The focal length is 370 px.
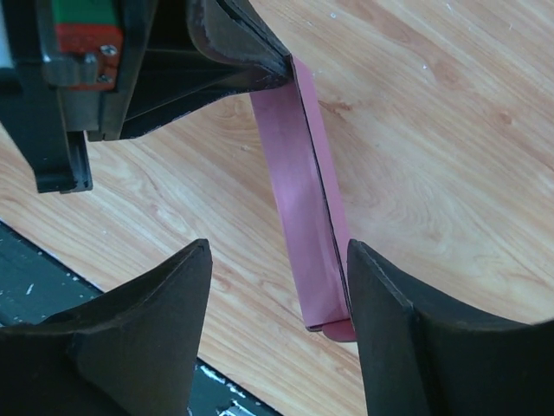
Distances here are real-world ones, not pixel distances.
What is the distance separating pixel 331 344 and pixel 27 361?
0.799 feet

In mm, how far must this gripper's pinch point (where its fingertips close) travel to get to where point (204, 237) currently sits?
123

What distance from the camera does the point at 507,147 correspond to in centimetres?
24.5

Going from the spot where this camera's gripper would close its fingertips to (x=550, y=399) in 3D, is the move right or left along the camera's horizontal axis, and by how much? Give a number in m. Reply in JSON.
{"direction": "right", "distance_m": 0.035}

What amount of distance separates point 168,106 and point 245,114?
4.51 inches

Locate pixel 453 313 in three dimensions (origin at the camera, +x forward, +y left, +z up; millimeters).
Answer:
(75, -36, -21)

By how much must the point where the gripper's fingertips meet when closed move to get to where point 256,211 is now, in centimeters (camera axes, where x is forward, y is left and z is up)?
(11.0, 0.9, 1.5)

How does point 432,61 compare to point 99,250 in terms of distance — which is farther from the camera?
point 99,250

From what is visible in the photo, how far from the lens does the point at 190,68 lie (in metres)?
0.12

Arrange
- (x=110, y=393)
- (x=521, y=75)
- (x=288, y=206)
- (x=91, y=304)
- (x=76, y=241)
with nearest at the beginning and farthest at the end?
(x=110, y=393) < (x=91, y=304) < (x=288, y=206) < (x=521, y=75) < (x=76, y=241)

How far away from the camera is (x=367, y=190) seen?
0.832 feet

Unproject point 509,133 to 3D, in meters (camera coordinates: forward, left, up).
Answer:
(0.244, -0.154, 0.050)

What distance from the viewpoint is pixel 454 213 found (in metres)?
0.25

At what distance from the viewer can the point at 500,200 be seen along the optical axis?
9.80 inches

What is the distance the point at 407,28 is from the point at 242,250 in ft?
0.61

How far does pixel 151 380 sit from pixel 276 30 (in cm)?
22.8

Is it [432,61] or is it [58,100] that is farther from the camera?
[432,61]

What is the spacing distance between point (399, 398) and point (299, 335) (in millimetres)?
194

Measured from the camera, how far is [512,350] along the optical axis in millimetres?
45

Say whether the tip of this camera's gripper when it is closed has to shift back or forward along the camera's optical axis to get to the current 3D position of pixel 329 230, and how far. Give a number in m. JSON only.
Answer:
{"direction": "forward", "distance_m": 0.024}

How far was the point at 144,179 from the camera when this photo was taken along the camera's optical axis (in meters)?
0.26

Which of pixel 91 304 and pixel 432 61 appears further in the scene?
pixel 432 61

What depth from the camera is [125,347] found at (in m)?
0.07

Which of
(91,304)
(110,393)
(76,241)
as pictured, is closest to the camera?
(110,393)

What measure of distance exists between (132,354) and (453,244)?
0.24m

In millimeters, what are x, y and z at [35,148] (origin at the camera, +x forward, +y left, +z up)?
(86, 56, 14)

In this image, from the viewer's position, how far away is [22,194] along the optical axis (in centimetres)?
26.8
